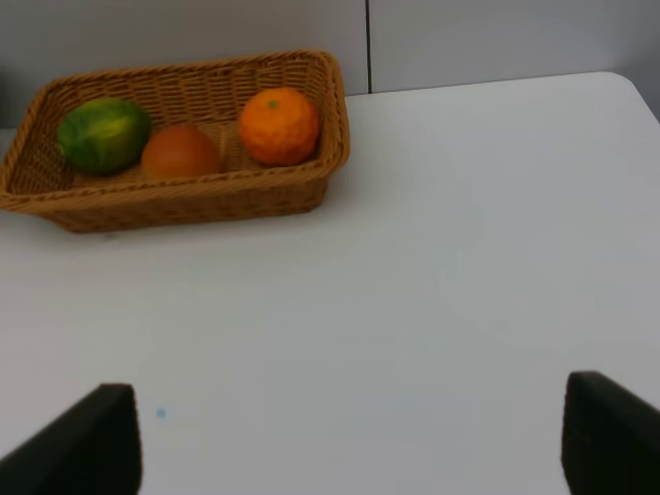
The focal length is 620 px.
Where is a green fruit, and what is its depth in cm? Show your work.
Position in the image: (104, 134)
Endpoints: (103, 98), (103, 174)
Apparent size = 174 - 98 = 76 px
Physical size ≈ 7.1 cm
Distance = focal length × physical size / apparent size = 620 × 7.1 / 76 = 57.9 cm
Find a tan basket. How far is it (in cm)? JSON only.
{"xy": [204, 95], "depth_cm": 65.9}
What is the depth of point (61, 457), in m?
0.10
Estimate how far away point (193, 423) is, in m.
0.43
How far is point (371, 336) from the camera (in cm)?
46.9
